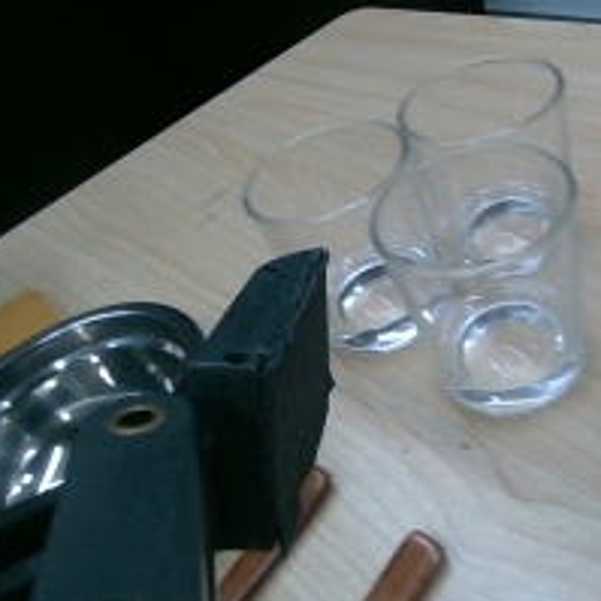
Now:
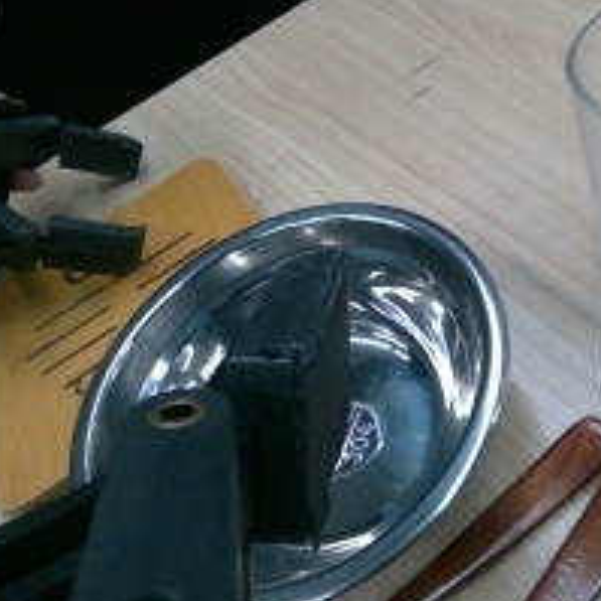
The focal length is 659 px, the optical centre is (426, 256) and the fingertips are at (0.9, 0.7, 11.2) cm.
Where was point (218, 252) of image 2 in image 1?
[13, 356]
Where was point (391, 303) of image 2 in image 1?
[158, 374]
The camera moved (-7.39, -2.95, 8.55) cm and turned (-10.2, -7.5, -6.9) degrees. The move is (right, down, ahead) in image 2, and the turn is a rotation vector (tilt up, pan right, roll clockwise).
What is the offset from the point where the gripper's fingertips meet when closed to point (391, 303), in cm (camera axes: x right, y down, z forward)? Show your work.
In image 1: (158, 374)
Lens distortion: small
Corrected for the turn = (158, 374) rotated by (10.2, 7.5, 6.9) degrees = (252, 227)
Parallax in x = 252 − 391 = -139 px
Pixels from centre = 252 − 426 = -174 px
Depth = (focal length × move right − pixels from centre × move ahead) / parallax = (659 × (-7.39) − (-174) × 8.55) / (-139) = (-4870.01 − (-1487.7)) / (-139) = -3382.31 / (-139) = 24.3 cm
Right of the camera = (x − centre x) × depth / focal length = (391 − 426) × 24.3 / 659 = -1.3 cm
Down from the camera = (y − centre y) × depth / focal length = (303 − 256) × 24.3 / 659 = 1.7 cm
From the fingertips = (right, down, depth) − fingertips = (-1.3, 1.7, 24.3) − (0.9, 0.7, 11.2) = (-2.2, 1.0, 13.1) cm
Between the fingers? no
